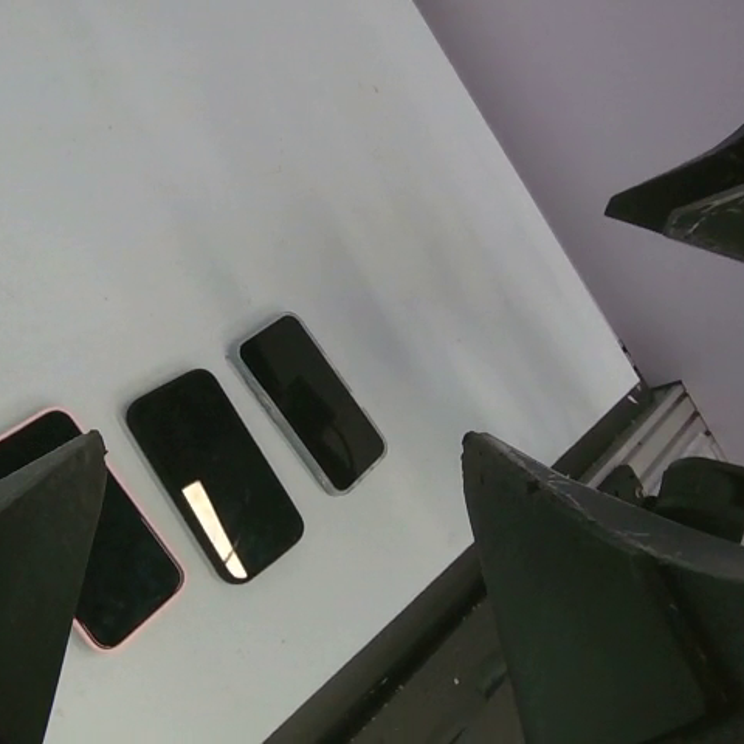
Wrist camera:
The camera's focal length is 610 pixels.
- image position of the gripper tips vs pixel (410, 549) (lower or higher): higher
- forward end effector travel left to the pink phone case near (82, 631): 34 mm
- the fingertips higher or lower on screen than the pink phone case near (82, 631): higher
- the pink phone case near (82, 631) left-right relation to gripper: left
